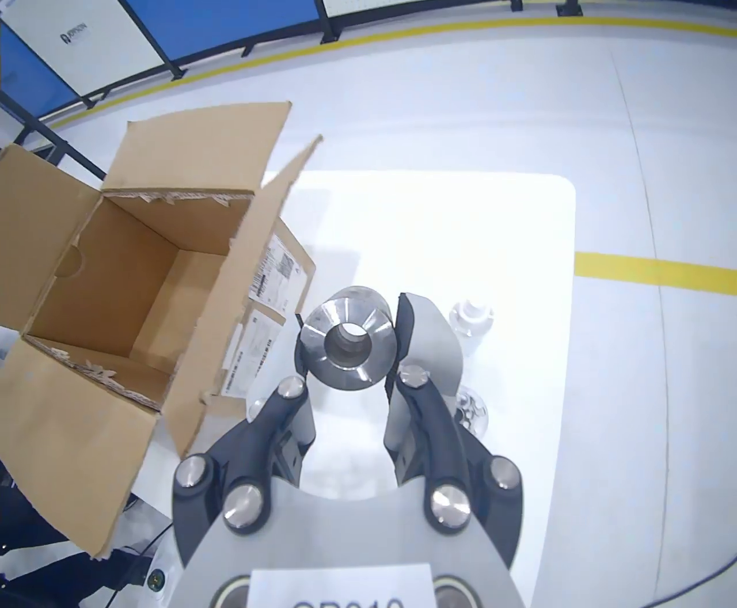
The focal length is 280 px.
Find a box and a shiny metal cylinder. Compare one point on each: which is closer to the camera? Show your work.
Box: pixel (129, 285), depth ≈ 47.0 cm
Shiny metal cylinder: pixel (349, 341), depth ≈ 11.9 cm
Compare the depths: 11.9 < 47.0
Closer to the camera: shiny metal cylinder
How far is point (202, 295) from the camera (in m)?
0.465
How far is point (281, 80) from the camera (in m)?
1.856
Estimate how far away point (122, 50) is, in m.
2.128
